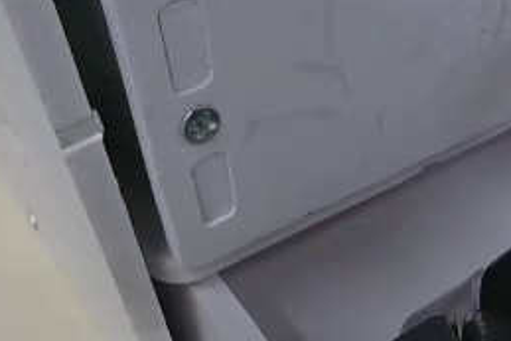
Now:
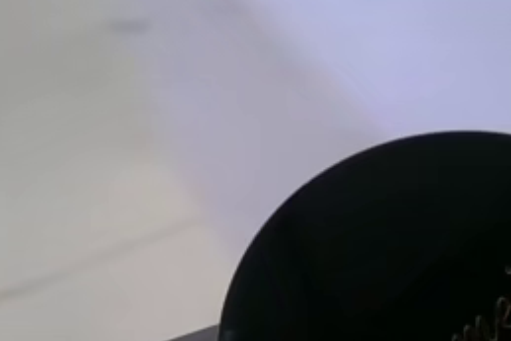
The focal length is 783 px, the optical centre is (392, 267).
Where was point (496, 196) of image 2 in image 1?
moved
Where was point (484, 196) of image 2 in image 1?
moved
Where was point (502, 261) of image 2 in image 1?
moved
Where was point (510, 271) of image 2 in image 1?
moved
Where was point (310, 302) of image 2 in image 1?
moved
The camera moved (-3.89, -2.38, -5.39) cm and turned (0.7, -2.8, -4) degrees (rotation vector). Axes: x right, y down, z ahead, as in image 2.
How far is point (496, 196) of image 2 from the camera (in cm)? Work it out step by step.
Match in image 1: it moved, so can't triangulate
Depth by eye ~ 8.2 cm
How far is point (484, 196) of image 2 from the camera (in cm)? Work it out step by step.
Match in image 1: it moved, so can't triangulate
Depth by eye ~ 8.2 cm
